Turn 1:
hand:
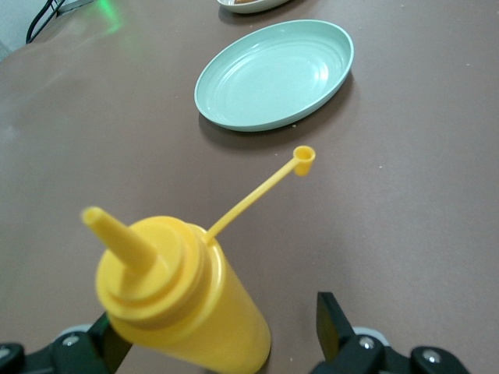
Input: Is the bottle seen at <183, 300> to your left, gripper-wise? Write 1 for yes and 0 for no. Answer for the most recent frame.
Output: 1
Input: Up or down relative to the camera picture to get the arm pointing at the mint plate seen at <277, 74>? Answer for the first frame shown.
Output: Up
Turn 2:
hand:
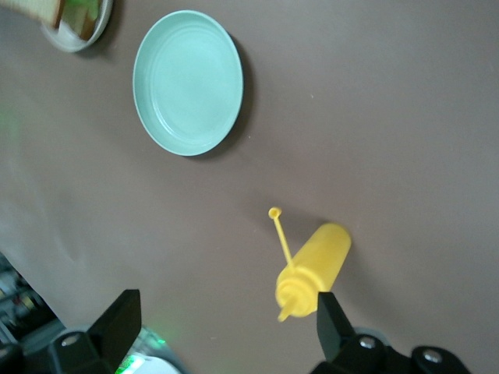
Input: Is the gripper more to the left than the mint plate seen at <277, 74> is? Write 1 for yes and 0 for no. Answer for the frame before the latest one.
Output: 1
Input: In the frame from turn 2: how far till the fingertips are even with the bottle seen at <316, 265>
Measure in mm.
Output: 119 millimetres
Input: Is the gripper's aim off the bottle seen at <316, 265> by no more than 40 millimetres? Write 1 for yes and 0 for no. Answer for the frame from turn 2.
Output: 0
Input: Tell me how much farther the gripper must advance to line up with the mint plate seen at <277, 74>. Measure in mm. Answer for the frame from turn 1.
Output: 245 millimetres
